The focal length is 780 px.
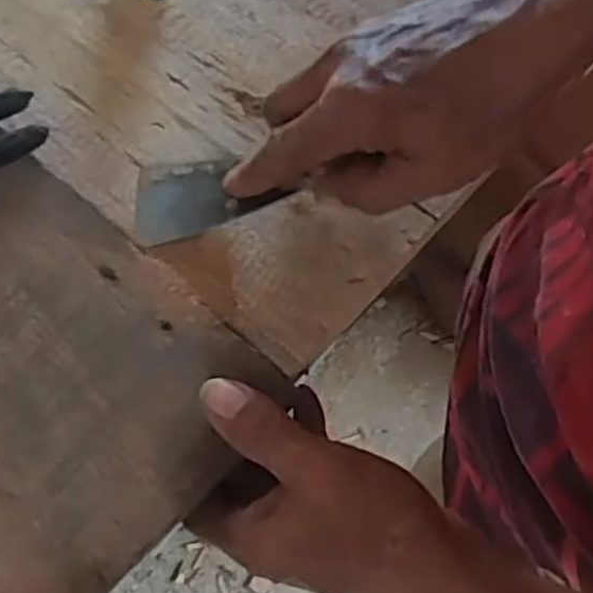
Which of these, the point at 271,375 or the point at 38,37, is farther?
the point at 38,37

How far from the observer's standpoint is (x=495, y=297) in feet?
1.477

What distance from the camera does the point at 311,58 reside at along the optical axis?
435 millimetres

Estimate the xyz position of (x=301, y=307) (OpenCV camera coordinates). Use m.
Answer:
(0.003, 0.005, 0.385)

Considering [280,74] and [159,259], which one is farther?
[280,74]

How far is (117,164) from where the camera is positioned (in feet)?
1.348

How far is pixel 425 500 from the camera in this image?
33.5 centimetres

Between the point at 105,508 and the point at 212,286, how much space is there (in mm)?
114

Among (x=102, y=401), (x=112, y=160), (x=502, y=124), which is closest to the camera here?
(x=502, y=124)

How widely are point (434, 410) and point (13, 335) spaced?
0.990 m

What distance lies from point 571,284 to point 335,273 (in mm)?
115

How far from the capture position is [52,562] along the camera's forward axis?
34.0cm

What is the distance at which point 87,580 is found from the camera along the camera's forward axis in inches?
13.46

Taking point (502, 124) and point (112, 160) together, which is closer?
point (502, 124)

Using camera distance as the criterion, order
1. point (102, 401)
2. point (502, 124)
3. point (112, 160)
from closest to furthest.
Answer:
point (502, 124), point (102, 401), point (112, 160)

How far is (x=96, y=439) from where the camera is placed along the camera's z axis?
35.7 cm

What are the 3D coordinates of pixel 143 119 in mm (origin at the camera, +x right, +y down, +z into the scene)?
(-83, -96, 422)

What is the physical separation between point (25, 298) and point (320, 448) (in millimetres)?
163

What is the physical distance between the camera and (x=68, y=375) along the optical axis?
0.370 metres

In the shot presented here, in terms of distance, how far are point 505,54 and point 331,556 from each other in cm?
21.3

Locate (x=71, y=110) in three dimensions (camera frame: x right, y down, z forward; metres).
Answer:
(-0.122, -0.101, 0.422)

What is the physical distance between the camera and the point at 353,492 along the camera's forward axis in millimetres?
322

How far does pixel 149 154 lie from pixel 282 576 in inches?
8.75
